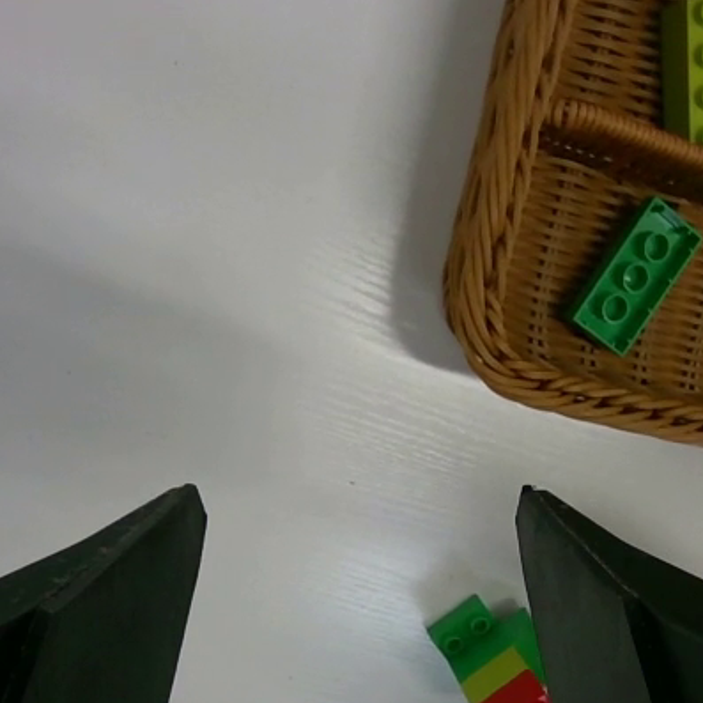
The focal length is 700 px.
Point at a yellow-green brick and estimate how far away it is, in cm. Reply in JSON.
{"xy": [498, 672], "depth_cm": 31.8}
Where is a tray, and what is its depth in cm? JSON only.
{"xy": [572, 149], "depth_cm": 27.9}
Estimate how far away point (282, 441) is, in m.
0.31
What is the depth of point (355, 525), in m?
0.33
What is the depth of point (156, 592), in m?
0.12
